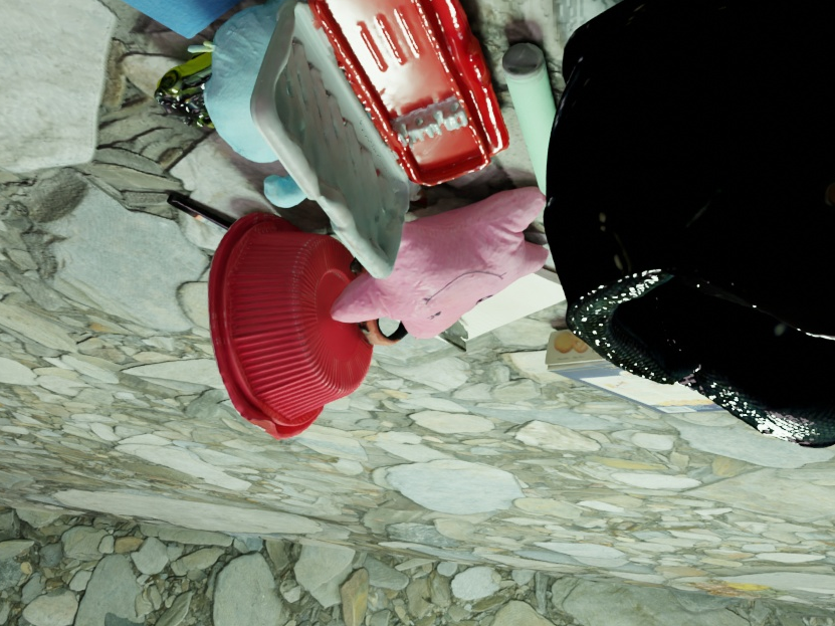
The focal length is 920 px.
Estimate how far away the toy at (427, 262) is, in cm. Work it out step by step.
Endpoints: (336, 320), (538, 190)
Real size ≈ 19.5 cm
Size in pixels = √((538 - 336)² + (320 - 190)²) = 240 px
Depth = focal length × real size / size in pixels = 920 × 19.5 / 240 = 74.8 cm
